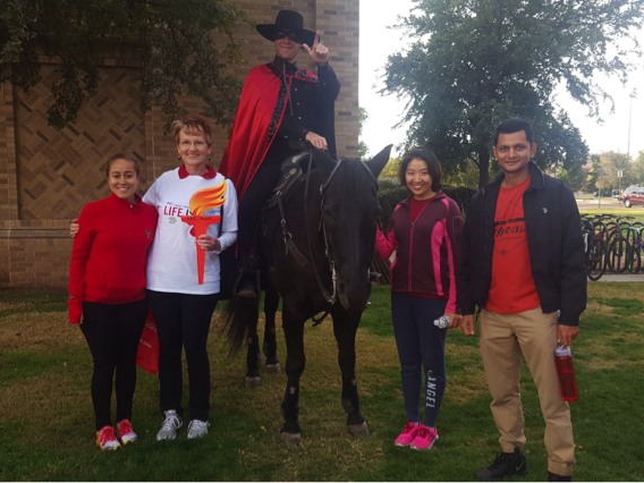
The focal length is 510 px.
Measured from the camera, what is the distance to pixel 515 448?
311 centimetres

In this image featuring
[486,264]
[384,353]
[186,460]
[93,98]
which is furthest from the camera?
[93,98]

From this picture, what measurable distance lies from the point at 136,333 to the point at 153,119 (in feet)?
24.1

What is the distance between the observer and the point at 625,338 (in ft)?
22.1

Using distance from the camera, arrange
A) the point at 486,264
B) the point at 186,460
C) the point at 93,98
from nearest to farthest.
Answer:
1. the point at 486,264
2. the point at 186,460
3. the point at 93,98

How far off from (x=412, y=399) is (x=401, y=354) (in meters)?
0.34

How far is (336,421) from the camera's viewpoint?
4.18m

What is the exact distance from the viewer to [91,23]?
6426 mm

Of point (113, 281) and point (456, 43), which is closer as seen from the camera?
point (113, 281)

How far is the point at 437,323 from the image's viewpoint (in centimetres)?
325

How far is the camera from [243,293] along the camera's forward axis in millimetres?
3906

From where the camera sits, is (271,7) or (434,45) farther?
(434,45)

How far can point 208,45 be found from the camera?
7782 millimetres

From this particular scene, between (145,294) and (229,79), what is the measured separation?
5578 mm

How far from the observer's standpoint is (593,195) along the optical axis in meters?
68.8

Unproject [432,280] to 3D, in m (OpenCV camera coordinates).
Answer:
(0.74, 0.26, 3.34)

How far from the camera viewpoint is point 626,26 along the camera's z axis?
1454 centimetres

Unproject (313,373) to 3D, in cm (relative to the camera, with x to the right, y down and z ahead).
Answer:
(-9, 142, 546)

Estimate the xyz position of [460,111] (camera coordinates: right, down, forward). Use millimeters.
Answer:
(4284, -3998, 15326)

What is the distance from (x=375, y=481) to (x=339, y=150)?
7.55m

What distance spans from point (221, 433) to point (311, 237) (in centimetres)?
173

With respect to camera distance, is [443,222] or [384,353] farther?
[384,353]

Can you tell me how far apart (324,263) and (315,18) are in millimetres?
7973
